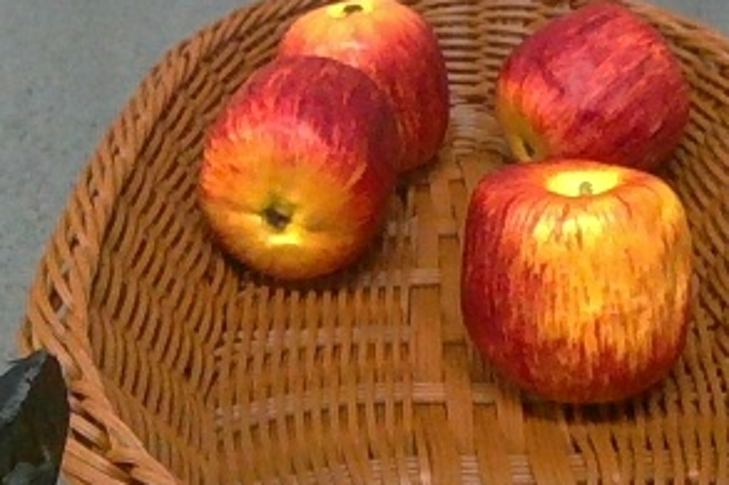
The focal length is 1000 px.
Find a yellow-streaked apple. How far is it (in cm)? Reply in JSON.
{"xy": [374, 33], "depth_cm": 37.2}
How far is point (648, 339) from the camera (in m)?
0.268
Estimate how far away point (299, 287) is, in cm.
34.2
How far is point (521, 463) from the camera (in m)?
0.275
